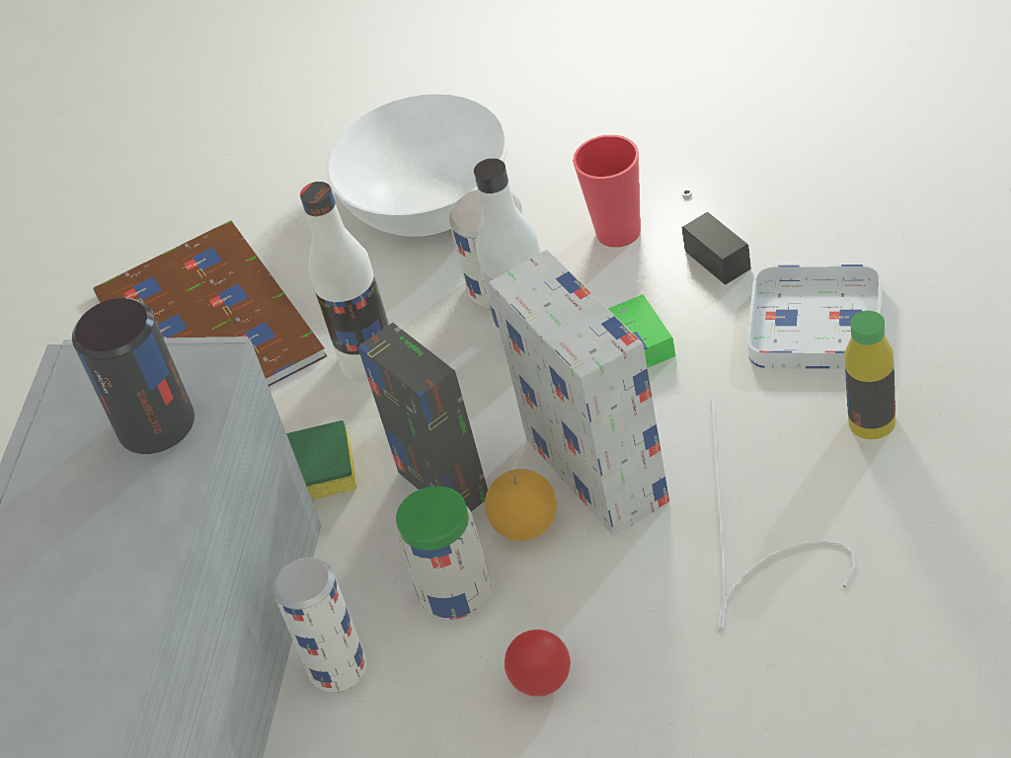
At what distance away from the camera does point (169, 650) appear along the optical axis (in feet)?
4.83

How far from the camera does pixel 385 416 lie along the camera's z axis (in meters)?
1.79

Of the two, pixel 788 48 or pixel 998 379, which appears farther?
pixel 788 48

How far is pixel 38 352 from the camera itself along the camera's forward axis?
2070mm

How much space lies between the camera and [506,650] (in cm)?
165.4

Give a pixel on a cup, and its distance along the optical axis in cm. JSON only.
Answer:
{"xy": [610, 188], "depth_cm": 195.9}

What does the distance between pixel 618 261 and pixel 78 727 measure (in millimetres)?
832

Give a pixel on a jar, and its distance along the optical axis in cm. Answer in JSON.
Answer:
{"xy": [442, 553], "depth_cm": 166.6}

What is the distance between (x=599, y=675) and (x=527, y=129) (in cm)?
74.4

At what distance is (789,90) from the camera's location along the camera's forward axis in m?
2.15

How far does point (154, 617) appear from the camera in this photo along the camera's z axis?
1.47m

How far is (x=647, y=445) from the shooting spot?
1719 mm

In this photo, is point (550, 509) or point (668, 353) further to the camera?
point (668, 353)

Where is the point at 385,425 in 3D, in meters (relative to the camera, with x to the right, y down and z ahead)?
(-0.112, 0.044, 1.813)

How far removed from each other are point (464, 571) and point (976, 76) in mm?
856

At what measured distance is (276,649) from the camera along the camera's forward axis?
171.3 cm

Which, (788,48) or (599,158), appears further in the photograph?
(788,48)

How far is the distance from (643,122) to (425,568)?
2.273 ft

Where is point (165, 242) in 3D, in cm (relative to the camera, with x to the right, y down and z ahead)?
(-37.8, -15.2, 215.8)
